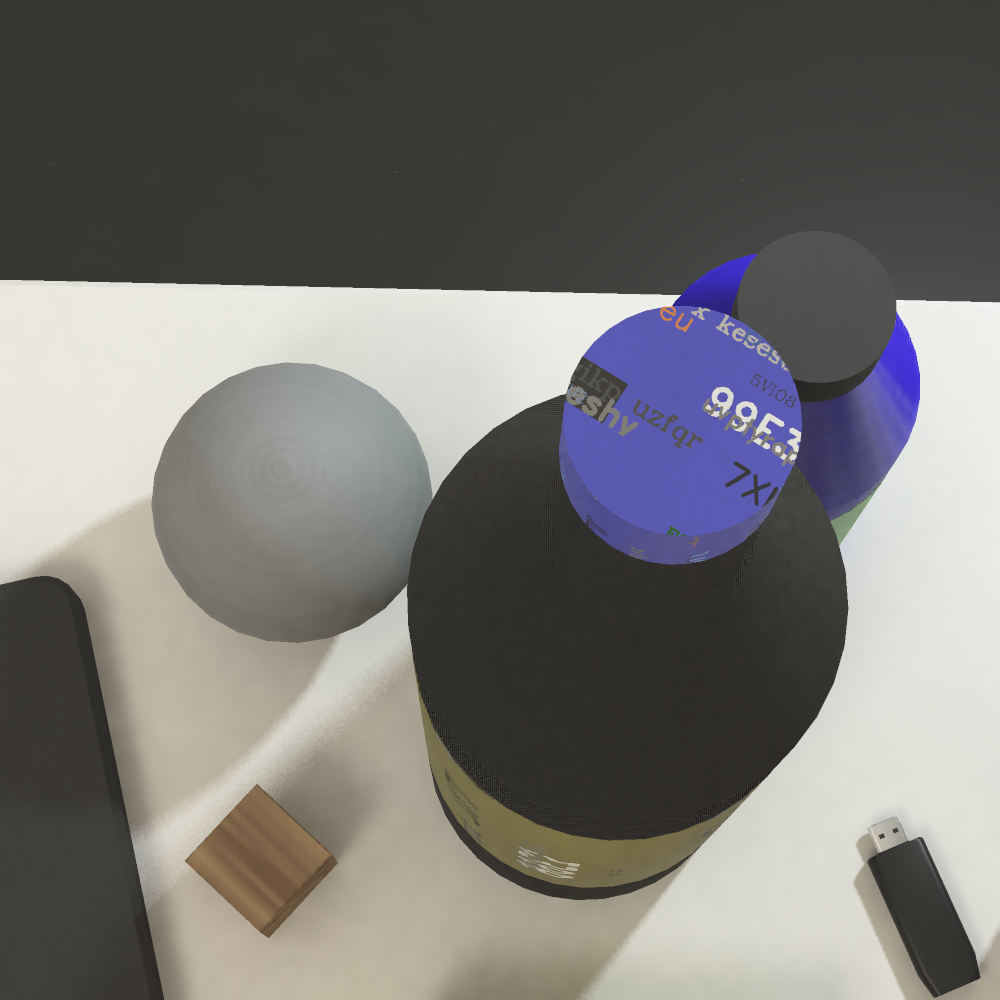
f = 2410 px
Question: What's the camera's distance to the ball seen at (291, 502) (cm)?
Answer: 54.1 cm

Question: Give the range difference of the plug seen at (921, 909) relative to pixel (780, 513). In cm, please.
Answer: 19.7 cm

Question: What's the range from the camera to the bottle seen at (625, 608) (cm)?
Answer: 34.6 cm

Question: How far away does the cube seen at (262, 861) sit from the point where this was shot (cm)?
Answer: 56.3 cm

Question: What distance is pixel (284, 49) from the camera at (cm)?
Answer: 134.0 cm

